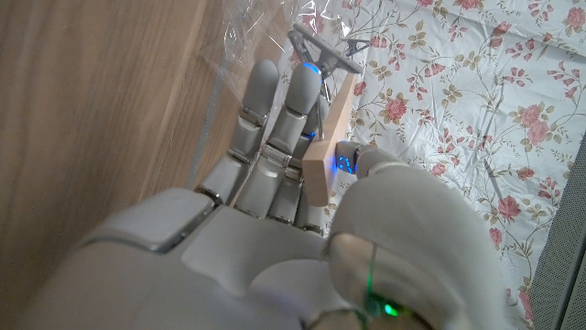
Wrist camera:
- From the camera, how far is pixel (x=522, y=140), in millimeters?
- Roughly 567 mm.
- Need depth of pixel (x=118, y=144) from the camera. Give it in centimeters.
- Somewhere near 19.3 cm.
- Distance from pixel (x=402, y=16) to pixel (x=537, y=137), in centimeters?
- approx 48.7 cm
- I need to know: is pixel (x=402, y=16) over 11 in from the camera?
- Yes.
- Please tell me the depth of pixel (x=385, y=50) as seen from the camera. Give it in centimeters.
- It's roughly 59.4 cm from the lens.
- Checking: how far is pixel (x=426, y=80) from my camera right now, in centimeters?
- The camera is 58.7 cm from pixel (x=426, y=80).
